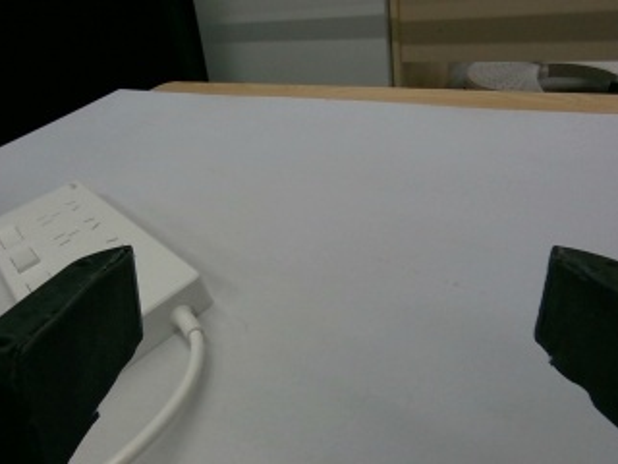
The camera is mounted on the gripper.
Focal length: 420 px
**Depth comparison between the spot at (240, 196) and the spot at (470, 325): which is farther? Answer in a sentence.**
Between the spot at (240, 196) and the spot at (470, 325), the object deeper in the scene is the spot at (240, 196).

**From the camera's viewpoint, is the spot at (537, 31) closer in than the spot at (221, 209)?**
nope

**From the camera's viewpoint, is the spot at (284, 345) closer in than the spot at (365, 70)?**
yep

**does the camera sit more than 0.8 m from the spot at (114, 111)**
nope

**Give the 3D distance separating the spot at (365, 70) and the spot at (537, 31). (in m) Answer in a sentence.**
Measured in 3D, the distance from the spot at (365, 70) to the spot at (537, 31) is 0.550 m.

